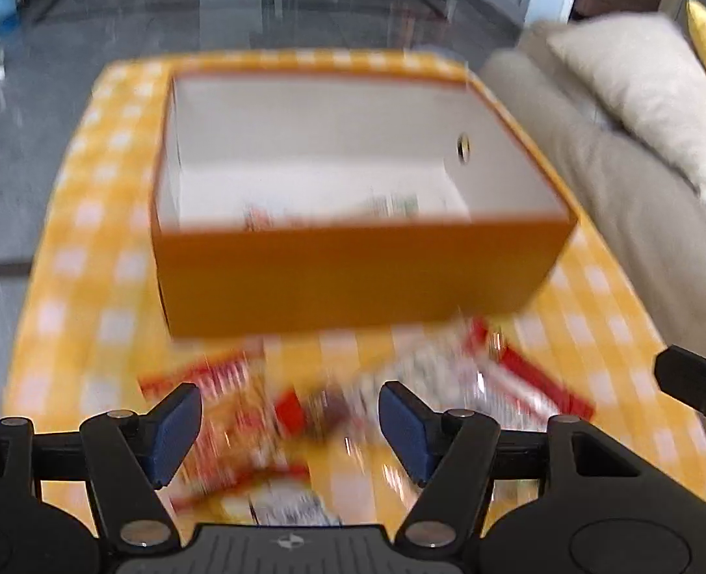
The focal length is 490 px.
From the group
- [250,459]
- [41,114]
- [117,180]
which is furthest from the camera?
[41,114]

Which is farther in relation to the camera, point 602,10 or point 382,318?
point 602,10

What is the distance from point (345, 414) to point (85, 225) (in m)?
0.279

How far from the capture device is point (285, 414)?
0.285 metres

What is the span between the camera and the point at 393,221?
0.270 meters

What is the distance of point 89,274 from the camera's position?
1.133ft

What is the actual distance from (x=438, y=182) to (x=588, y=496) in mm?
452

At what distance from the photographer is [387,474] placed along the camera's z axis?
0.292 metres

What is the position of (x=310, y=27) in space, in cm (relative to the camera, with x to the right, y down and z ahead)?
(-15.1, -107.3, 180.4)

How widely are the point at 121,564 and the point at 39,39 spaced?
86.52 inches

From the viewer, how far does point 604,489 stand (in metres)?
0.068

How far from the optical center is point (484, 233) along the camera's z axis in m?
0.294

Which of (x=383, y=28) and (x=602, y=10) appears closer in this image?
(x=383, y=28)

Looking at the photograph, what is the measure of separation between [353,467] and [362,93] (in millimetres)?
318

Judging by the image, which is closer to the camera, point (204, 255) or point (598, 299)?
point (204, 255)

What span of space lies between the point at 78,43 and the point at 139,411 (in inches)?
71.94

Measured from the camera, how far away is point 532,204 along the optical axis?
373mm

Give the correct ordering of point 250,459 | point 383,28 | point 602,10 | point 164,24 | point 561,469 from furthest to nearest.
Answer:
point 602,10 → point 383,28 → point 164,24 → point 250,459 → point 561,469

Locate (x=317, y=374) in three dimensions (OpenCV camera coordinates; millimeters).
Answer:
(-24, 60, 330)

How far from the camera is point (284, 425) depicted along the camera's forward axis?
11.18 inches

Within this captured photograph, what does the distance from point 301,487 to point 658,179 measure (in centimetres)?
68.0

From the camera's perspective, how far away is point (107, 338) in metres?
0.313

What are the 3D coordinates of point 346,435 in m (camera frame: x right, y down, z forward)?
(-0.002, 0.091, 0.290)
